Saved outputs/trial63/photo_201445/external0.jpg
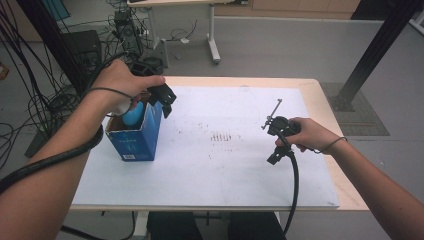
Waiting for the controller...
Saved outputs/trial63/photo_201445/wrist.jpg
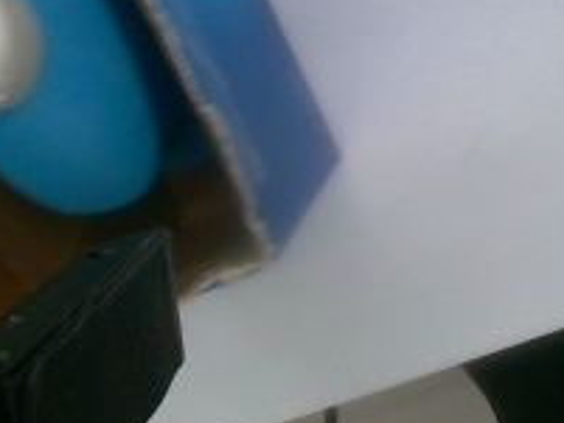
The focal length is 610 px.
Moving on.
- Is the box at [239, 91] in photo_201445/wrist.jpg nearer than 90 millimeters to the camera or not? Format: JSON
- {"answer": false}
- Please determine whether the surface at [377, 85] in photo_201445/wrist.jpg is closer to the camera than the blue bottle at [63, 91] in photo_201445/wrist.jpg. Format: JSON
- {"answer": false}
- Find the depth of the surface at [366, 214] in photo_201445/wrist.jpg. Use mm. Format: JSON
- {"answer_mm": 333}
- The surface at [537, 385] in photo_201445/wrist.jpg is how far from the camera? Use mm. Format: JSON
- {"answer_mm": 427}
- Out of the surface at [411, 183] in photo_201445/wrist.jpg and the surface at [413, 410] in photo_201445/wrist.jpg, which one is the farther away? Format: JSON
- {"answer": "surface at [413, 410] in photo_201445/wrist.jpg"}
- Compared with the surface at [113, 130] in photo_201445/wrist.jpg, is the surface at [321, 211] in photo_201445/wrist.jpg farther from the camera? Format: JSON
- {"answer": true}
